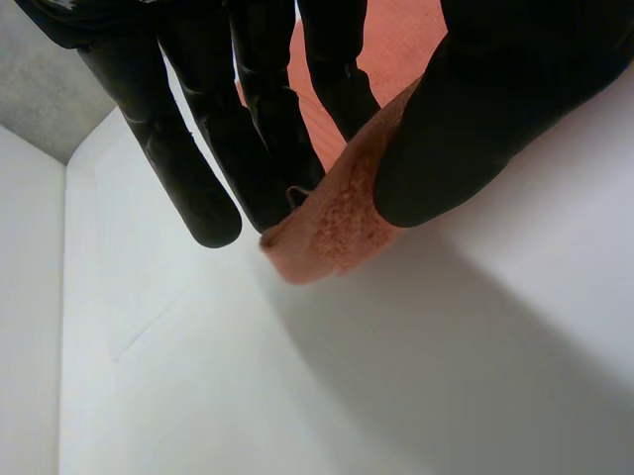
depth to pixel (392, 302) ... 8 in.
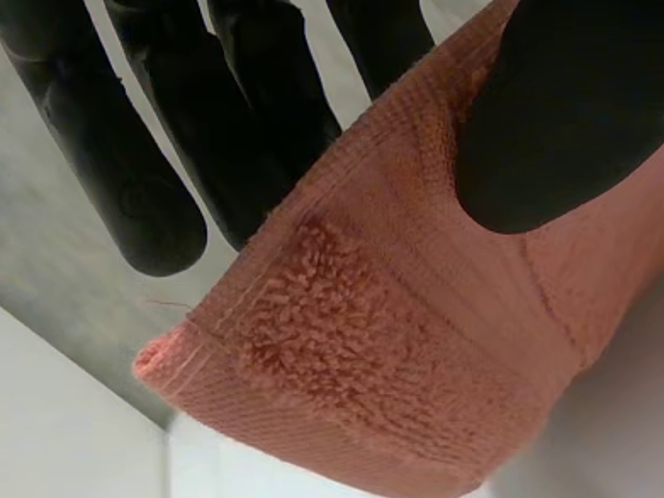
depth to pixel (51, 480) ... 21 in.
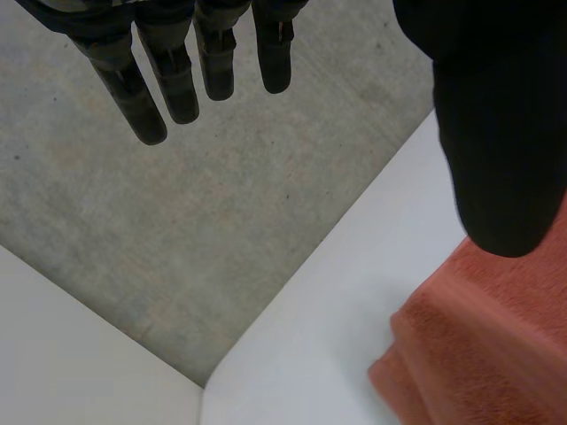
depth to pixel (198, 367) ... 24 in.
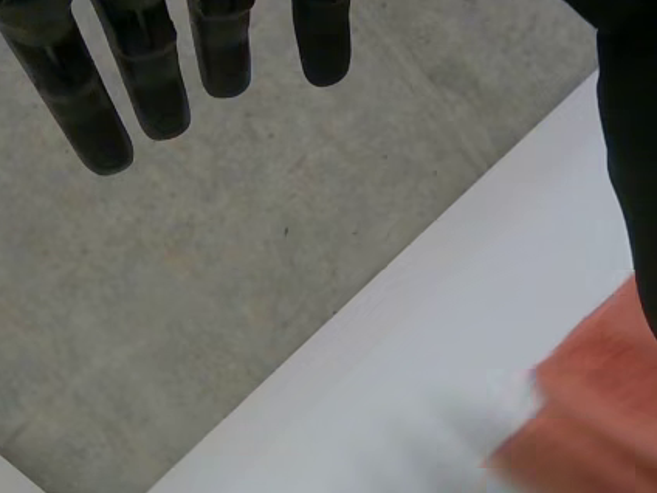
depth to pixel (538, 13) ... 27 in.
